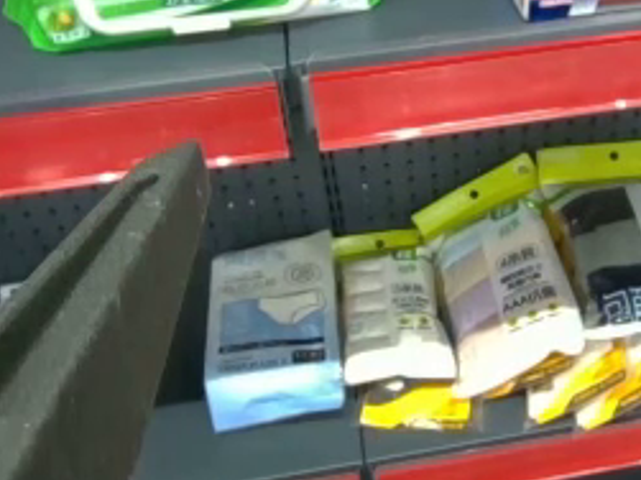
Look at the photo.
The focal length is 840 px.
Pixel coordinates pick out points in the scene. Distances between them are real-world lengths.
How far would I have to move to get from the spot at pixel [514, 100] to the spot at pixel [218, 8] in a straight line? Say it as you would aloud. Answer: sixteen centimetres
Could you estimate how far the spot at pixel [583, 269] is from the camera? Say it as you would aloud. Answer: sixty-nine centimetres
I'd like to know the distance between the spot at pixel [356, 195] and the spot at pixel [583, 269]. Say it as you would aloud. Answer: twenty-three centimetres
Could you tell me how far apart the spot at pixel [399, 98] and the spot at pixel [384, 284] really are? Say it as you would aloud. Answer: thirty-eight centimetres
